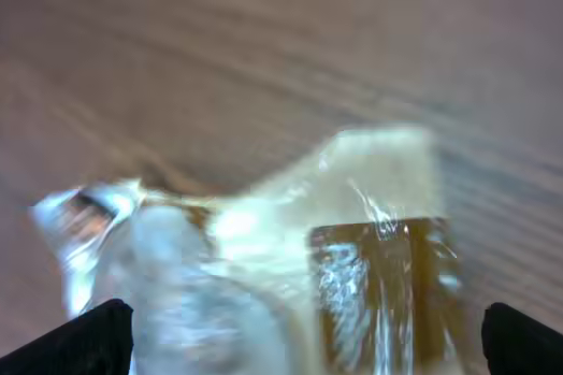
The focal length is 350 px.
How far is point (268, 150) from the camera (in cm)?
21.5
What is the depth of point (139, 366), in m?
0.218
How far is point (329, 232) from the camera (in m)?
0.208
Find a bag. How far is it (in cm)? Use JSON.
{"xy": [299, 270], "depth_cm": 20.9}
